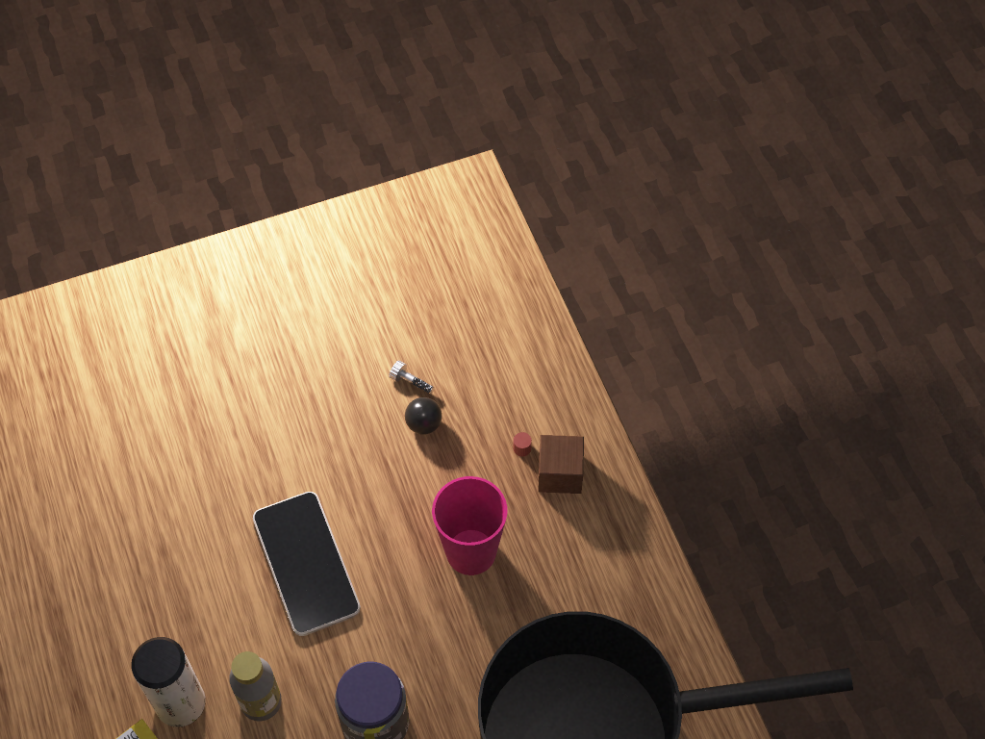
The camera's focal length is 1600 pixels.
What's the z-distance of point (459, 203) from the camera? Answer: approximately 2.01 m
Give me the depth of the ball near (423, 416). Answer: approximately 1.81 m
Is the jar near (371, 702) farther from the camera than the bolt near (402, 373), or is it the other way around? Answer: the bolt
Hey, which is nearer the camera, point (890, 102) or the phone near (306, 564)? Answer: the phone near (306, 564)
What's the distance to point (841, 696) from the camera position? Answer: approximately 2.47 m
How far does the camera sit from point (793, 74)? Answer: approximately 3.08 m
I'm checking: point (843, 682) further than 1 m from the camera? Answer: yes
Next, the distance between the bolt near (402, 373) and point (459, 203). Answer: approximately 0.26 m
